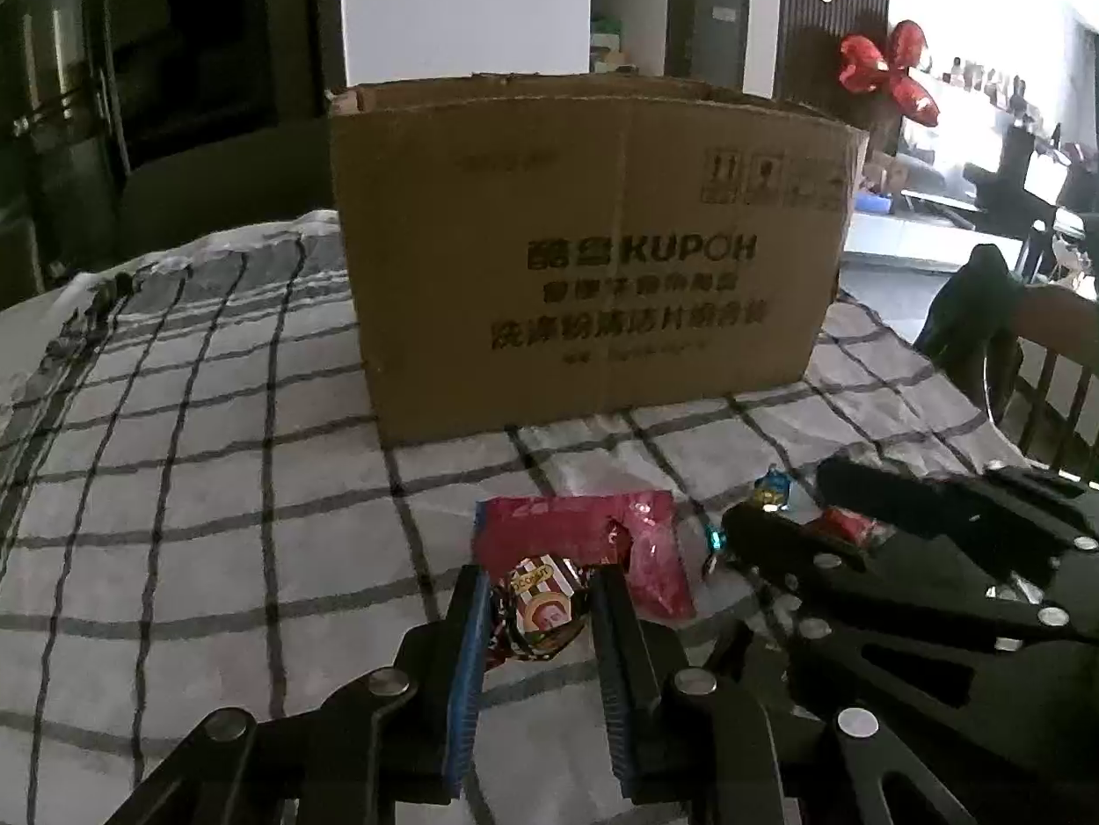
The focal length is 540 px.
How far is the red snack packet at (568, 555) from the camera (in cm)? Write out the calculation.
Actual size ≈ 7.5 cm
Endpoints: (473, 555), (679, 555)
Size in the image = 679 − 473 = 206 px
Distance from the camera = focal length × actual size / size in the image = 540 × 7.5 / 206 = 19.7 cm
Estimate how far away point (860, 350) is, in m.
0.318
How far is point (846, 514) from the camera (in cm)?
18.9
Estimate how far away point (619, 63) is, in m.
3.044
